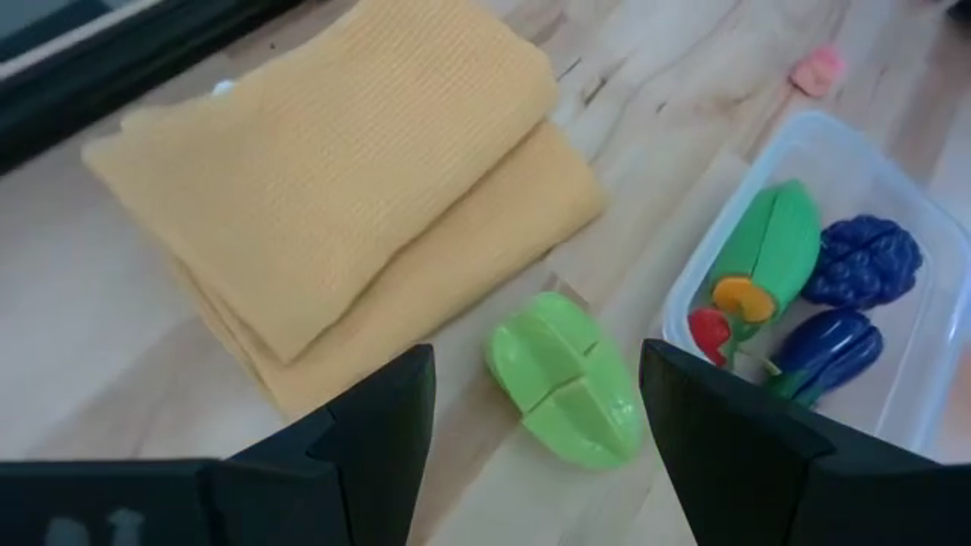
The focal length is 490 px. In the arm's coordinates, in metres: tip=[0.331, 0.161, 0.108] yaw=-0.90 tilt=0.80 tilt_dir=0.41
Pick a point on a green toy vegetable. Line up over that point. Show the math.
Green toy vegetable: at (566, 379)
Going straight down, the gripper lands at: (447, 427)
Error right in the picture ~ 0.040 m
Error up in the picture ~ 0.015 m
Picture right, in the arm's axes = (cos(yaw), sin(yaw)) = (cos(-0.90), sin(-0.90)) = (0.622, -0.783)
Picture up, in the arm's axes = (-sin(yaw), cos(yaw)) = (0.783, 0.622)
Move = error right * picture right + error up * picture up = 0.040 * (0.622, -0.783) + 0.015 * (0.783, 0.622) = (0.037, -0.022) m
Goal = tip + move = (0.331, 0.161) + (0.037, -0.022) = (0.368, 0.139) m
Length of the move = sqrt(0.037**2 + (-0.022)**2) = 0.043 m
Lined up before moving (within 0.02 m)? 0.043 >= 0.02, so no
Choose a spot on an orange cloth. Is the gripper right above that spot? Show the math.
Orange cloth: at (342, 181)
Going straight down, the gripper lands at: (447, 427)
Error right in the picture ~ -0.053 m
Error up in the picture ~ 0.091 m
Picture right, in the arm's axes = (cos(yaw), sin(yaw)) = (cos(-0.90), sin(-0.90)) = (0.622, -0.783)
Picture up, in the arm's axes = (-sin(yaw), cos(yaw)) = (0.783, 0.622)
Move = error right * picture right + error up * picture up = -0.053 * (0.622, -0.783) + 0.091 * (0.783, 0.622) = (0.038, 0.098) m
Goal = tip + move = (0.331, 0.161) + (0.038, 0.098) = (0.369, 0.259) m
Length of the move = sqrt(0.038**2 + 0.098**2) = 0.105 m
Lined up (within 0.02 m)? 0.105 >= 0.02, so no
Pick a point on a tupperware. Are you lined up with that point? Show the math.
Tupperware: at (894, 326)
Going straight down, the gripper lands at: (447, 427)
Error right in the picture ~ 0.229 m
Error up in the picture ~ 0.055 m
Picture right, in the arm's axes = (cos(yaw), sin(yaw)) = (cos(-0.90), sin(-0.90)) = (0.622, -0.783)
Picture up, in the arm's axes = (-sin(yaw), cos(yaw)) = (0.783, 0.622)
Move = error right * picture right + error up * picture up = 0.229 * (0.622, -0.783) + 0.055 * (0.783, 0.622) = (0.186, -0.145) m
Goal = tip + move = (0.331, 0.161) + (0.186, -0.145) = (0.517, 0.016) m
Length of the move = sqrt(0.186**2 + (-0.145)**2) = 0.236 m
Lined up (within 0.02 m)? 0.236 >= 0.02, so no
